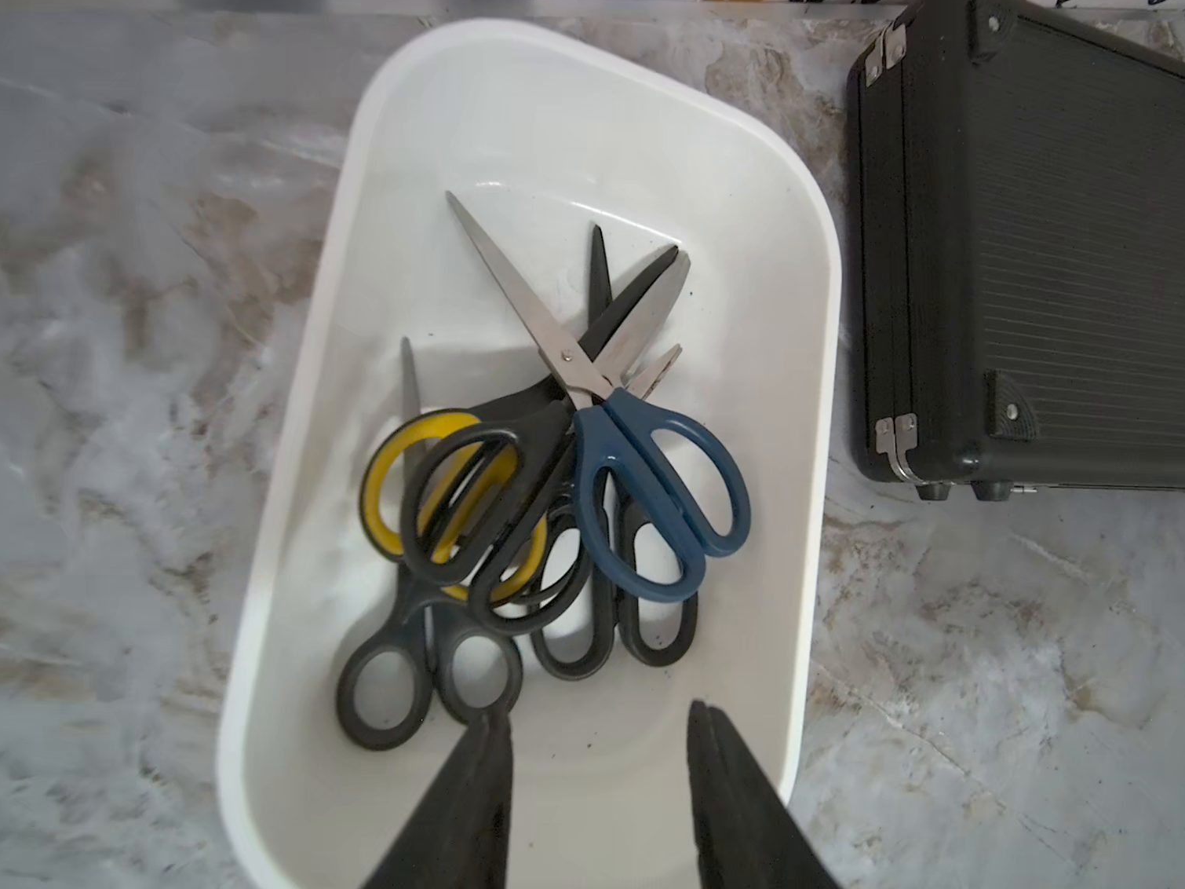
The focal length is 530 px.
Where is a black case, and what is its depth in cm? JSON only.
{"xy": [1101, 317], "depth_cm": 22.6}
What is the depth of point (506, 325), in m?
0.21
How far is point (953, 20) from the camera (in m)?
0.21
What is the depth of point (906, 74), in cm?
22.5
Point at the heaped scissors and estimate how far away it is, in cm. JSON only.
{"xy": [620, 422], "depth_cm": 17.8}
